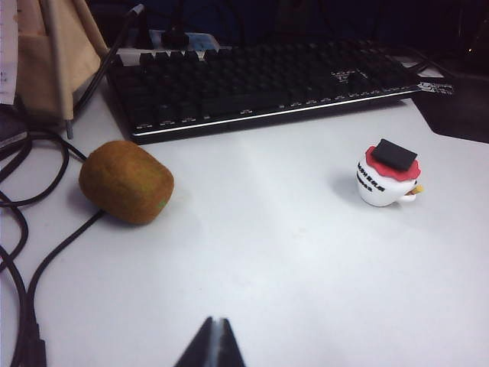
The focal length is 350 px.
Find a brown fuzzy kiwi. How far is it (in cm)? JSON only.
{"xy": [127, 182], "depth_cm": 25.2}
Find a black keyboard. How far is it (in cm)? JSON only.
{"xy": [252, 83], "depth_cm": 42.1}
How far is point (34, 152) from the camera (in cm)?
32.6
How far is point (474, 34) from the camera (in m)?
0.690
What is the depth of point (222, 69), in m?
0.433
